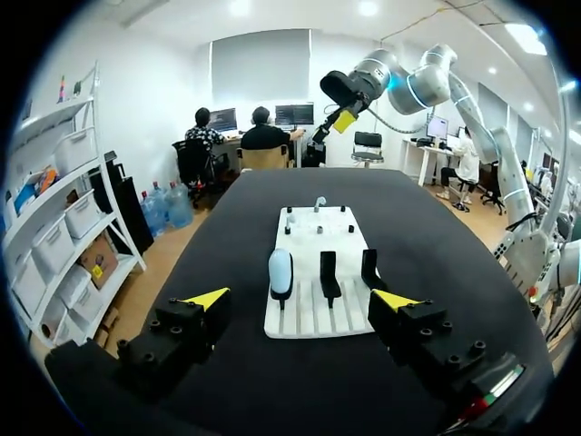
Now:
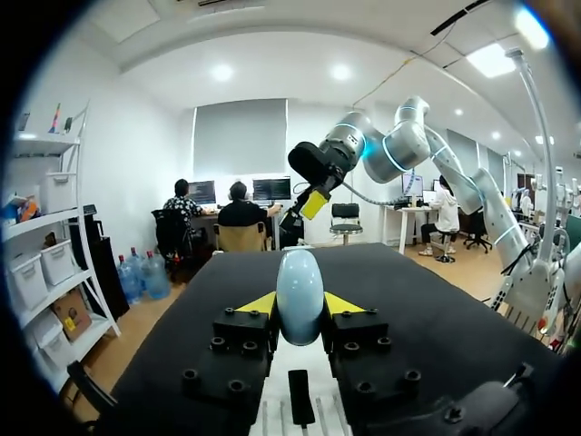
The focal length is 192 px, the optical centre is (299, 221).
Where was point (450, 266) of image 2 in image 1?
[464, 214]
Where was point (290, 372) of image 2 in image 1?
[322, 253]
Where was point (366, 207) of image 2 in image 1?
[389, 140]
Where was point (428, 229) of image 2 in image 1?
[447, 173]
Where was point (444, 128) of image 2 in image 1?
[476, 81]
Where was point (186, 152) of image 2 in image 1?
[204, 85]
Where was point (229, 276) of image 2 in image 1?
[260, 189]
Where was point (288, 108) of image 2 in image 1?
[311, 38]
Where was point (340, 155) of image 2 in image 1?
[368, 85]
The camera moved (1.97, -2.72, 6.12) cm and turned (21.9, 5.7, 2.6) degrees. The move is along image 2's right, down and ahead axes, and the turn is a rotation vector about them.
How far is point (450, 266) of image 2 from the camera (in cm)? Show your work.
In image 1: (464, 214)
Lens distortion: too large to triangulate
Depth ≈ 176.3 cm
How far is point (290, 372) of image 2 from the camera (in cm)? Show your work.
In image 1: (322, 253)
Lens distortion: too large to triangulate
Depth ≈ 15.7 cm
